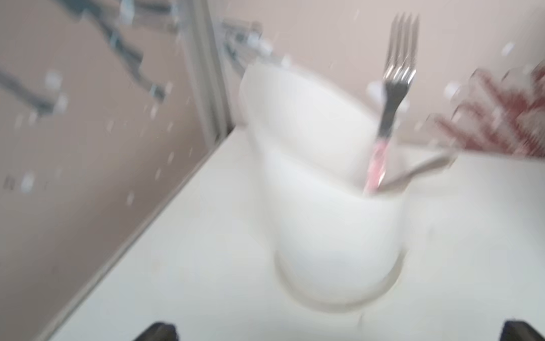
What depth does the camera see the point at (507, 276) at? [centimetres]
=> That's 27.8 centimetres.
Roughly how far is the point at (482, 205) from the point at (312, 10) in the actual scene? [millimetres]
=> The distance is about 314 millimetres.
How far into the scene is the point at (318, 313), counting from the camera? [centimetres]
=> 28.8 centimetres, roughly.
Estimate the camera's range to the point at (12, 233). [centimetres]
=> About 36.0 centimetres.
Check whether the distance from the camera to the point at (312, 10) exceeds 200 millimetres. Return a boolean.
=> True
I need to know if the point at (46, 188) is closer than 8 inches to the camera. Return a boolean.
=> False
